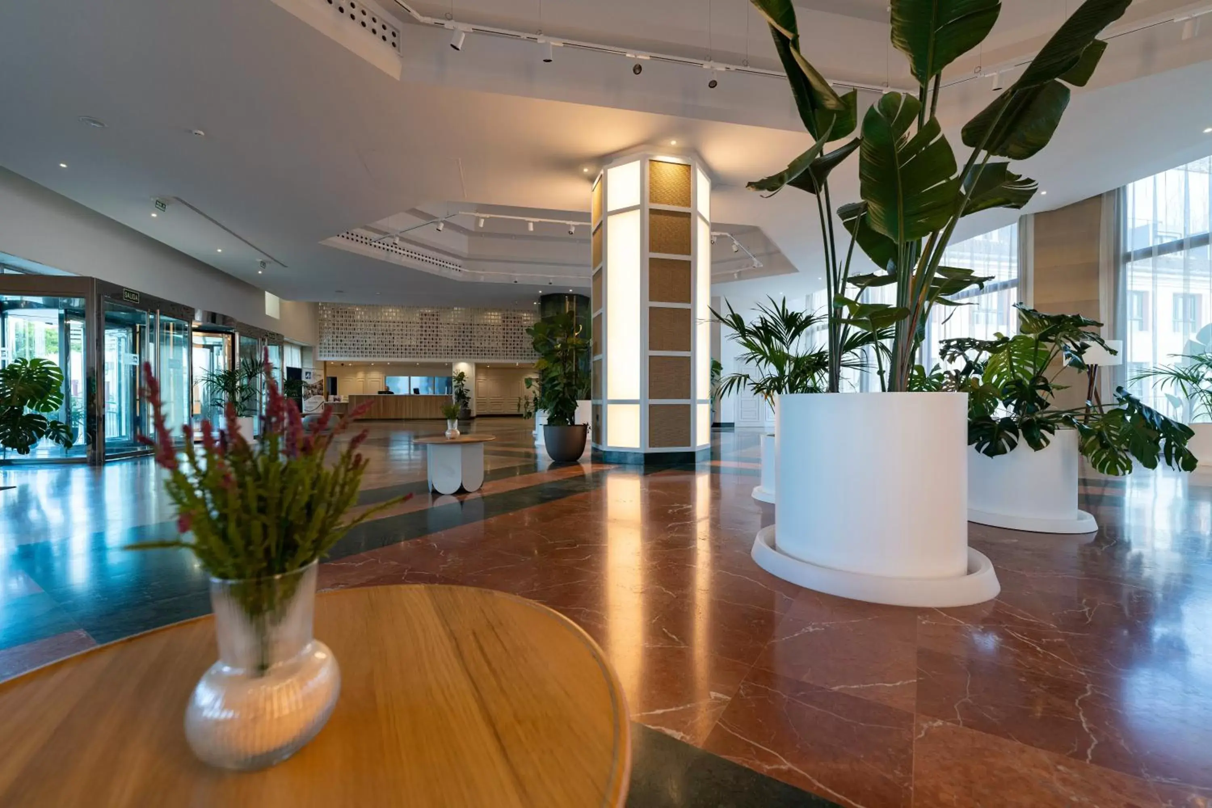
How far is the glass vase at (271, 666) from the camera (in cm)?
64.4
